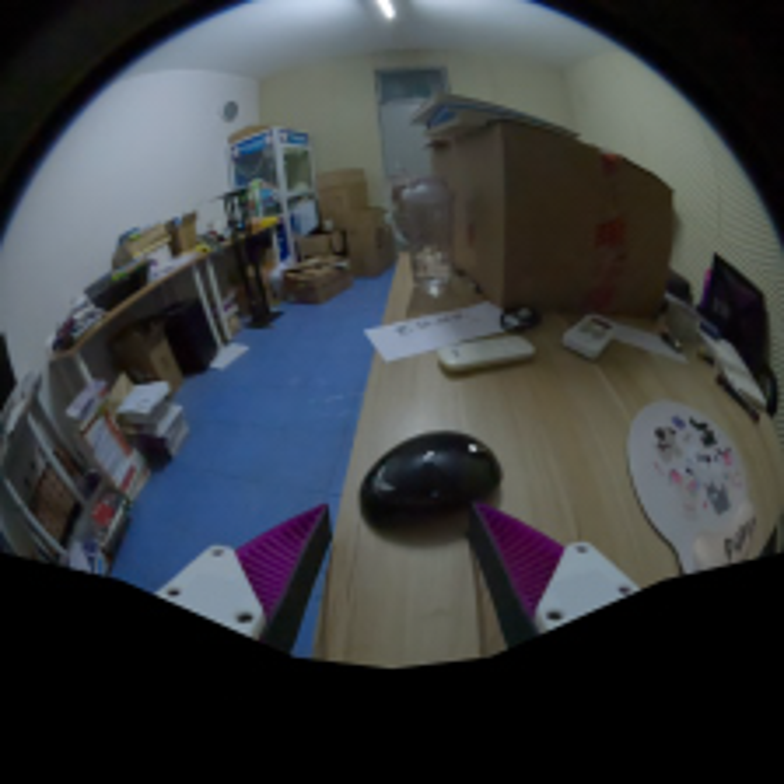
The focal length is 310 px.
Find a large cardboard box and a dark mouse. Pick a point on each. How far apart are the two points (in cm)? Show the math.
Large cardboard box: pixel (544, 218), depth ≈ 35.6 cm
Dark mouse: pixel (425, 474), depth ≈ 20.1 cm
Offset across the image ≈ 36.9 cm
Depth offset = 35.6 − 20.1 = 15.5 cm
Distance = √(offset across the image² + depth offset²) = √(36.9² + 15.5²) = 40.0 cm
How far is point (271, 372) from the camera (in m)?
1.742
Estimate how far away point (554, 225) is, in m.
0.361
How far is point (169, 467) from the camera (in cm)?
116.7
